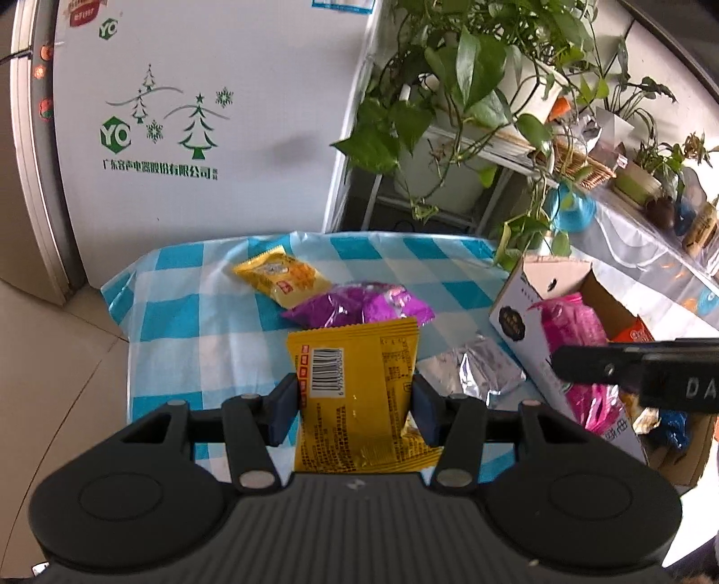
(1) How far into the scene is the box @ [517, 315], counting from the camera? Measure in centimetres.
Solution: 31.3 centimetres
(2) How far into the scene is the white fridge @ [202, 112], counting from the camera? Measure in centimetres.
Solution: 33.2 centimetres
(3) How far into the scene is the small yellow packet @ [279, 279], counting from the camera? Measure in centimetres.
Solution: 31.6 centimetres
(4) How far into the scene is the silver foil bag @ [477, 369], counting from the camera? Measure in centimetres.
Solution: 25.7 centimetres
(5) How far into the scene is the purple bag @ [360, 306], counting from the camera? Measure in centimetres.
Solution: 25.7 centimetres
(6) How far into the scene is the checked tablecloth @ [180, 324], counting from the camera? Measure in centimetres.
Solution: 26.6 centimetres
